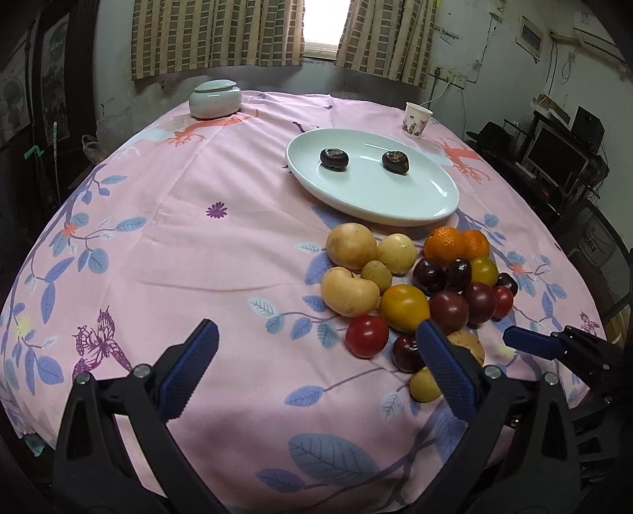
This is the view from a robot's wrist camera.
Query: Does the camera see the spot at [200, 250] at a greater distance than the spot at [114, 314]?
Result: yes
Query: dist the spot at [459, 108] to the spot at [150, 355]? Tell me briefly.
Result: approx 163.8 centimeters
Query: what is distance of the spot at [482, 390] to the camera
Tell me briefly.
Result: 5.8 centimeters.
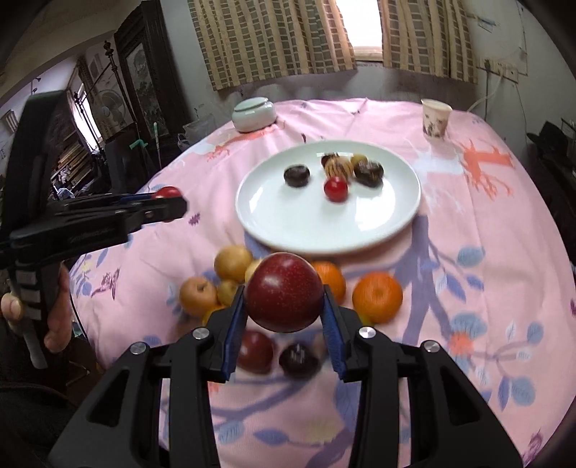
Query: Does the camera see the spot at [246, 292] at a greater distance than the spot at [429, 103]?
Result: no
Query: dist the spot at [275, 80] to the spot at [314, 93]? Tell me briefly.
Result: approx 25.5 centimeters
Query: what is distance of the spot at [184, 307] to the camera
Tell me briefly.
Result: 20.4 centimeters.
